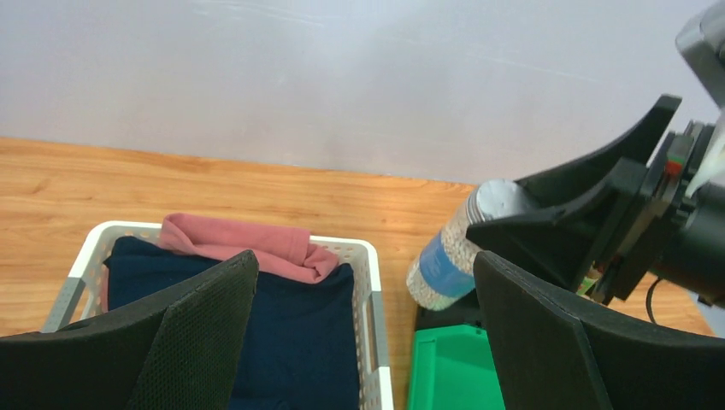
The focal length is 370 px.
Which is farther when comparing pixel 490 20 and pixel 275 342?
pixel 490 20

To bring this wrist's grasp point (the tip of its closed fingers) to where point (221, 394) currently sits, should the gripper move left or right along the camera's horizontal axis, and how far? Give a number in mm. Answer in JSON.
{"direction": "left", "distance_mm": 44}

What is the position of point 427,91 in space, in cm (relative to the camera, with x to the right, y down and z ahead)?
(8.1, -16.3, 51.5)

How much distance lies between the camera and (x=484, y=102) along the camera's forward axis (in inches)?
21.20

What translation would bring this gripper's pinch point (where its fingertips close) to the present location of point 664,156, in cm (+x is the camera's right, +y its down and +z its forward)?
(13.9, -4.3, 2.1)

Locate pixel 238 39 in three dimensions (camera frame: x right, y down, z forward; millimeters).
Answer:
(-153, -198, 430)

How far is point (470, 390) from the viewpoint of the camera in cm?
44.4

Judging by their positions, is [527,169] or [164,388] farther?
[527,169]

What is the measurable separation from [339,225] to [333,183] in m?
0.08

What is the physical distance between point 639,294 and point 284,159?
0.63 metres

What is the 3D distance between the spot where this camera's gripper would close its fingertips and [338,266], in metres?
0.28

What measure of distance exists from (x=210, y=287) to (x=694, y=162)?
203 mm

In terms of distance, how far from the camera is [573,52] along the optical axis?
490 millimetres

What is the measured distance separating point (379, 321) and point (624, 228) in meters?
0.26

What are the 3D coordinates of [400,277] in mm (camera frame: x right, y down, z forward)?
(44, 96, 519)

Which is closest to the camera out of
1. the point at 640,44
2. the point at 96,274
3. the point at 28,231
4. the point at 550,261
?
the point at 550,261

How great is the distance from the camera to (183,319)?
8.6cm

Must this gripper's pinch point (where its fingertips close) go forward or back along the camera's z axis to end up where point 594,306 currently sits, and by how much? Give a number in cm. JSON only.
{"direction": "back", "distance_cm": 5.7}

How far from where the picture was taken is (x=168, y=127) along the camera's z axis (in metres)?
0.51

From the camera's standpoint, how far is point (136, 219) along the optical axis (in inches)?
18.60

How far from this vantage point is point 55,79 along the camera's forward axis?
17.47 inches

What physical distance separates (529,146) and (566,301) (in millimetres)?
589

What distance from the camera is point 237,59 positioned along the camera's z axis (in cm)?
44.8

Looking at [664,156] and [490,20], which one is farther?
[490,20]

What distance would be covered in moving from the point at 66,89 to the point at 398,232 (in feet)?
1.56

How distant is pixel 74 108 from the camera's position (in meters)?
0.48

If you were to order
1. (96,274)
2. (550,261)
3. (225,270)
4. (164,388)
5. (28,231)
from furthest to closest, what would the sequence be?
(28,231), (96,274), (550,261), (225,270), (164,388)
